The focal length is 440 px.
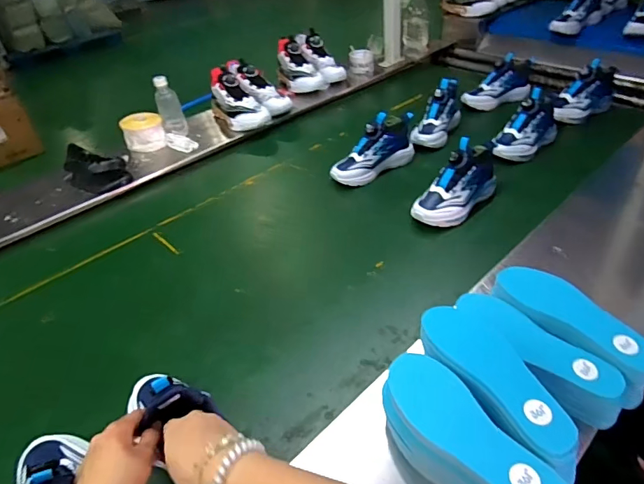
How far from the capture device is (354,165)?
0.997 m

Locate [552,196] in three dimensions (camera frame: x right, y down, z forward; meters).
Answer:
(0.468, -0.093, 0.877)

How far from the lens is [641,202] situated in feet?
3.608

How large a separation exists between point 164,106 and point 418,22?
3.181 ft

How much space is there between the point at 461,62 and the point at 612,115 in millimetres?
602

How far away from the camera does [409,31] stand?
62.66 inches

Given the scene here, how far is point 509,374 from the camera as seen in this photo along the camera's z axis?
48.5 cm

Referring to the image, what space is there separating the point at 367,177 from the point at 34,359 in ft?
2.362

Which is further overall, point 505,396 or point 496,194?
point 496,194

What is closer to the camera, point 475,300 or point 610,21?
point 475,300

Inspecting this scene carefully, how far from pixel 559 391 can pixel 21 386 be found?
781 millimetres

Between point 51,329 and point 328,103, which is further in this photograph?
point 328,103

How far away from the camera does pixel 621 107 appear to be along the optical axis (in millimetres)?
1206

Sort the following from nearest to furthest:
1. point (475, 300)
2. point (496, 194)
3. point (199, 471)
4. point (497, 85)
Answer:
point (199, 471) → point (475, 300) → point (496, 194) → point (497, 85)

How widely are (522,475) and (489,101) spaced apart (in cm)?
106.8

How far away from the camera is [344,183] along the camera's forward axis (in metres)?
1.005

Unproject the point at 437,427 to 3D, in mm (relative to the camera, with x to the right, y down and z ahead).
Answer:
(122, 195, 466)

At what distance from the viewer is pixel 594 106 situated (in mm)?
1112

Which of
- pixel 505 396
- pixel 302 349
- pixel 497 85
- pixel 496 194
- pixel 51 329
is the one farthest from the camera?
pixel 497 85

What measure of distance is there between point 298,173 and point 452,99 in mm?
435

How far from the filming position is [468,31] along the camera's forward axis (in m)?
1.534

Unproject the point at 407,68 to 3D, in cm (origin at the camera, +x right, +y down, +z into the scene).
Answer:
(30.9, -62.7, 156.7)

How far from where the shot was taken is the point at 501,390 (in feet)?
1.548
